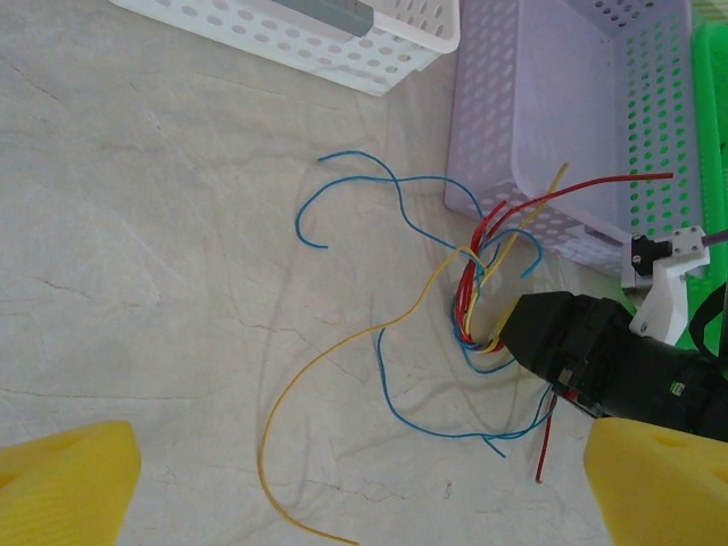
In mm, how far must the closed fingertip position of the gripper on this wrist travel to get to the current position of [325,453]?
203

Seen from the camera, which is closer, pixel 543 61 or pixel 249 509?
pixel 249 509

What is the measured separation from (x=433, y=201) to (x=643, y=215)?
0.829 feet

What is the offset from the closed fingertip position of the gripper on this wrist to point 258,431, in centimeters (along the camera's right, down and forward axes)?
(-5.9, 5.7, 16.9)

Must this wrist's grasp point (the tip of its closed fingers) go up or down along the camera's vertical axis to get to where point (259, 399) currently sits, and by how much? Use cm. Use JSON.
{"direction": "down", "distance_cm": 3.9}

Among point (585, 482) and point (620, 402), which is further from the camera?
point (585, 482)

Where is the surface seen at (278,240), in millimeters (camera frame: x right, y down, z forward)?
(-51, -22, 288)

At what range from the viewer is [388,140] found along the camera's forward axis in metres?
0.348

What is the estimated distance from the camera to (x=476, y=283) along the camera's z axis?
332mm

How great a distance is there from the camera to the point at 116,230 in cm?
24.3

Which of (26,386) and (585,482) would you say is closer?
(26,386)

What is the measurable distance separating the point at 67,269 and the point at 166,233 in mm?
53

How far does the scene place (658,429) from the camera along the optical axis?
0.083 metres

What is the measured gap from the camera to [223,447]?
251 mm

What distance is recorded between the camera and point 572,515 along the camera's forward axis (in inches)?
14.84

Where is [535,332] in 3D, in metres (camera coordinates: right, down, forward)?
(0.121, 0.039, 0.302)

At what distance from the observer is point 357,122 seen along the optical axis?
0.336 meters

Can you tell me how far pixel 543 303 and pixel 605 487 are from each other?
236 mm

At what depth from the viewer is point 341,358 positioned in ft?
0.973

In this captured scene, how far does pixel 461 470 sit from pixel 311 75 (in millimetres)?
309

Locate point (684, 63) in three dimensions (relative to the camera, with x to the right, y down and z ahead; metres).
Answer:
(0.340, -0.220, 0.461)

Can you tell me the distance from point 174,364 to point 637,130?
52.0 cm

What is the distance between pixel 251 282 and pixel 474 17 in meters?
0.306

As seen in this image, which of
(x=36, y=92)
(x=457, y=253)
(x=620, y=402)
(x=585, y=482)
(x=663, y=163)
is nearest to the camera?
(x=36, y=92)

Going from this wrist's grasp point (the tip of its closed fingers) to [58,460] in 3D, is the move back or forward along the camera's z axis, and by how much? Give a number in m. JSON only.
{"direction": "back", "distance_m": 0.020}

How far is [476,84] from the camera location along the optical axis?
14.07 inches

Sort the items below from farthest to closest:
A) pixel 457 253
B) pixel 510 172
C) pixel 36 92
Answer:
1. pixel 457 253
2. pixel 510 172
3. pixel 36 92
